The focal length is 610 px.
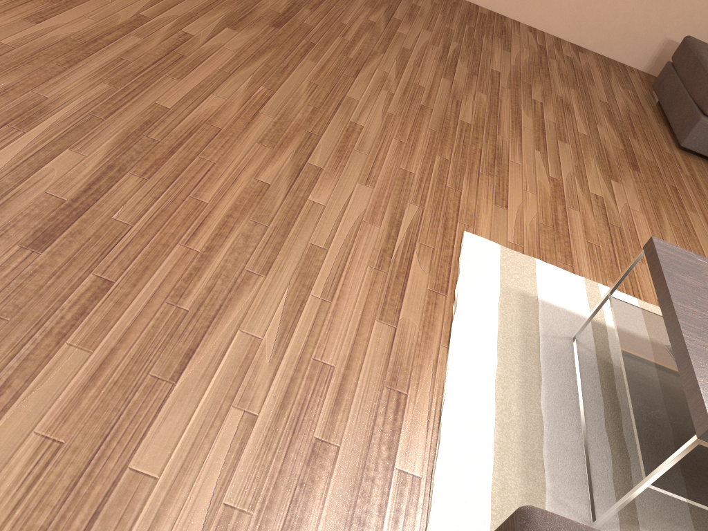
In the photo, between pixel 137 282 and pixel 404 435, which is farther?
pixel 137 282

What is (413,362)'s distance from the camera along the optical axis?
84.7 inches

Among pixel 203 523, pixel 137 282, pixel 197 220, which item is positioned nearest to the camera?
pixel 203 523

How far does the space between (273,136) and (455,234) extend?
100 centimetres

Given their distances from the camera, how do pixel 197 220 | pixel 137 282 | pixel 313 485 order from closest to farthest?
pixel 313 485 → pixel 137 282 → pixel 197 220

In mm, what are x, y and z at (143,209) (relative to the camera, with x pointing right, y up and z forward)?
(-794, 210, 2313)

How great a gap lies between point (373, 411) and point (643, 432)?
817mm

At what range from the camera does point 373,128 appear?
3379 mm

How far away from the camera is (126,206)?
2298mm

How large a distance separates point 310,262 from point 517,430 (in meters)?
0.97

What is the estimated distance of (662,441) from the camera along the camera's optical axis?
72.5 inches

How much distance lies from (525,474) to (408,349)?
0.56m

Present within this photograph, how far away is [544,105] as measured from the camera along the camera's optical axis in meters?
4.48

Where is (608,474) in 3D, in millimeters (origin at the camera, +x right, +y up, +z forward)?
(846, -694, 2035)

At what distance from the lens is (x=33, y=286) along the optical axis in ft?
6.23

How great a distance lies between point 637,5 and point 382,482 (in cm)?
562

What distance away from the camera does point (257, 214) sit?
2502 millimetres

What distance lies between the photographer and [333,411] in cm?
189

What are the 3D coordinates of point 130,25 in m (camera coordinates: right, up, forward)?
(-1.24, 1.34, 3.41)

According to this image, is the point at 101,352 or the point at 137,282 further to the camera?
the point at 137,282

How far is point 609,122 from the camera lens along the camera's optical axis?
15.2ft

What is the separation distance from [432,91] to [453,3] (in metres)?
2.22

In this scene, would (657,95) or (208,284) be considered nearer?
(208,284)
